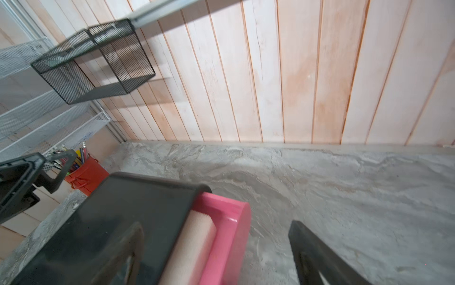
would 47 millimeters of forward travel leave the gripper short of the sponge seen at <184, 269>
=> no
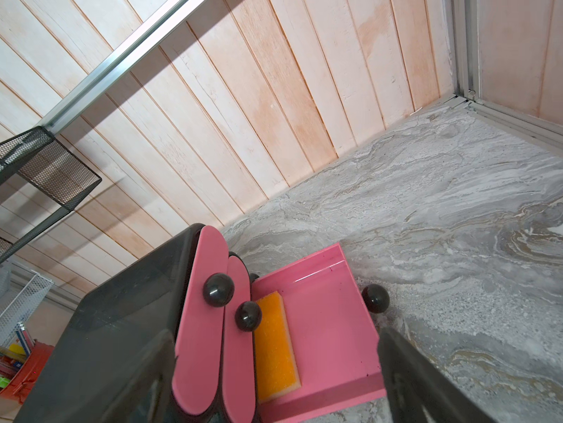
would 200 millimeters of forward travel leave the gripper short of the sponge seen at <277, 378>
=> no
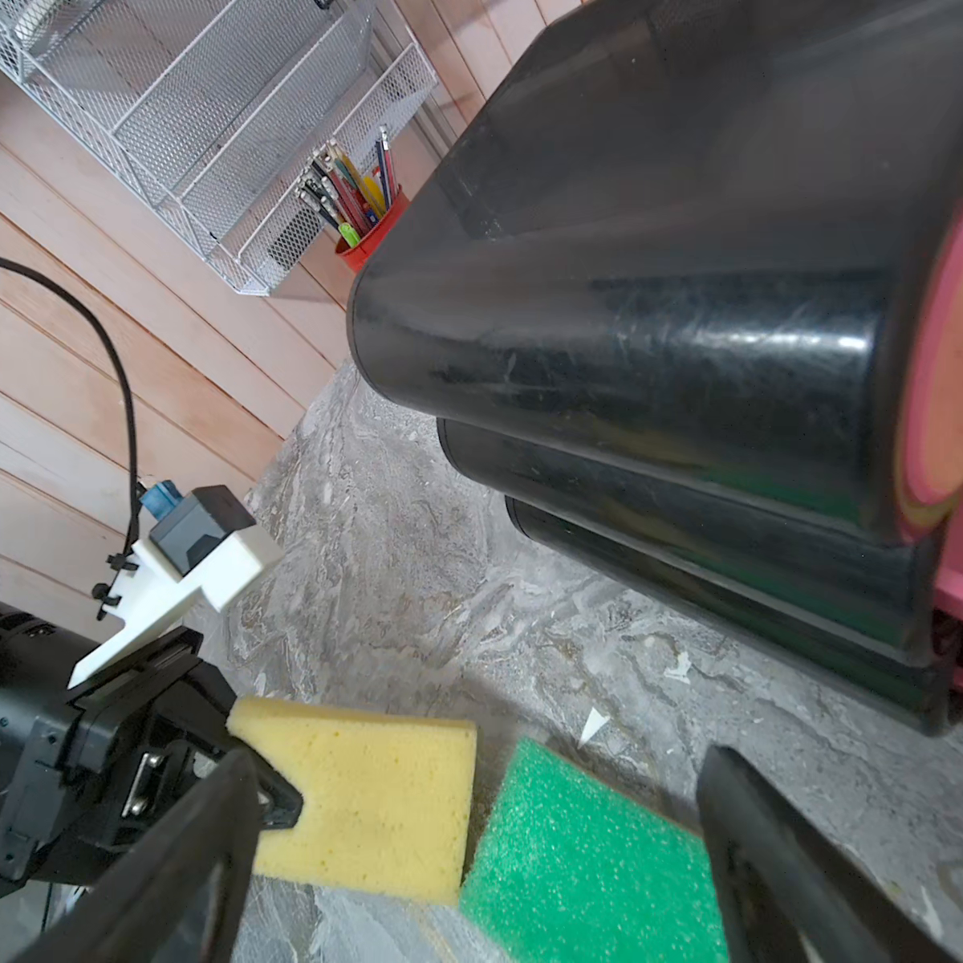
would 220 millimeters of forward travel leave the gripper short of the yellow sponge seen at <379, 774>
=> no
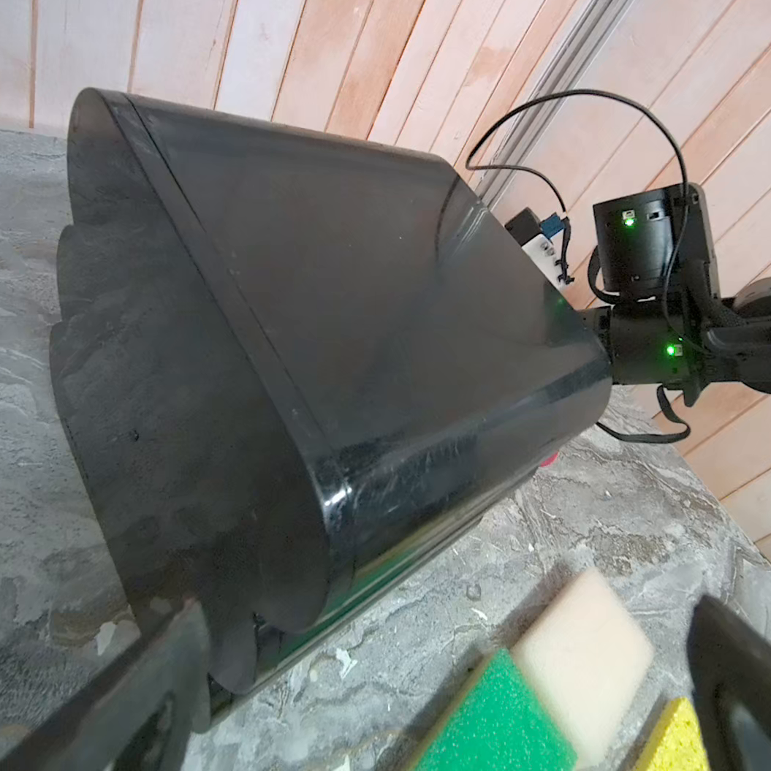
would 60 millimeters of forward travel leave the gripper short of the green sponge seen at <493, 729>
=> yes
